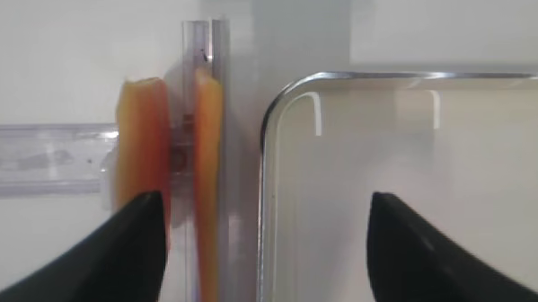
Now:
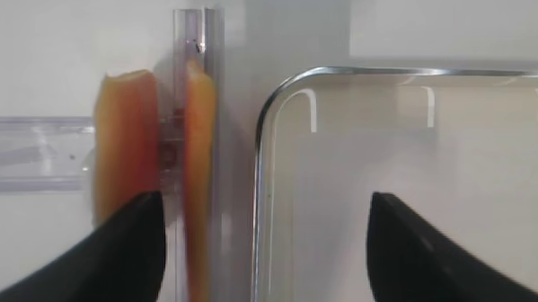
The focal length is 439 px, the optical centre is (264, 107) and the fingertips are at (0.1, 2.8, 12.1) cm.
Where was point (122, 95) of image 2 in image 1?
[140, 99]
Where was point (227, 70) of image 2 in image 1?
[233, 77]
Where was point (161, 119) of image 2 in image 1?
[171, 124]
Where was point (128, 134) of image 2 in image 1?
[145, 133]
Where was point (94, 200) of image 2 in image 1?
[114, 200]
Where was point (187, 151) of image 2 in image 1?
[197, 153]
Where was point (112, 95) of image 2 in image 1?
[132, 98]
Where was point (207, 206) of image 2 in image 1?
[216, 206]
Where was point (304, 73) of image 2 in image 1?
[304, 78]
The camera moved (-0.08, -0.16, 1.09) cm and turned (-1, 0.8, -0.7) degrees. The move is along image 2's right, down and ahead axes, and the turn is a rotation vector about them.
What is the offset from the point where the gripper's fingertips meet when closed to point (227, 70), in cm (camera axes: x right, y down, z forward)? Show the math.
Same point in image 1: (233, 77)
Lens distortion: small
Without the rotation = (233, 77) rotated by (1, -0.8, 0.7) degrees = (227, 69)
Shift in y = 69 - 70 = -1 px, too small to triangulate
Depth by eye ~ 20.6 cm
Right of the camera = (x - centre x) * depth / focal length = (227 - 264) * 20.6 / 439 = -1.7 cm
Down from the camera = (y - centre y) * depth / focal length = (70 - 107) * 20.6 / 439 = -1.7 cm
From the fingertips = (right, down, depth) - fingertips = (-1.7, -1.7, 20.6) - (0.1, 2.8, 12.1) = (-1.8, -4.5, 8.5) cm
Is that point where the fingertips would close? no
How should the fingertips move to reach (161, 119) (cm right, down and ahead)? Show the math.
Same point in image 1: (171, 124)
Lens distortion: small
Without the rotation = (171, 124) rotated by (1, -0.8, 0.7) degrees = (164, 115)
Shift in y = 115 - 119 = -4 px, too small to triangulate
Depth by eye ~ 20.2 cm
Right of the camera = (x - centre x) * depth / focal length = (161 - 264) * 20.2 / 439 = -4.7 cm
Down from the camera = (y - centre y) * depth / focal length = (119 - 107) * 20.2 / 439 = 0.6 cm
From the fingertips = (right, down, depth) - fingertips = (-4.7, 0.6, 20.2) - (0.1, 2.8, 12.1) = (-4.8, -2.2, 8.1) cm
Is that point where the fingertips would close? no
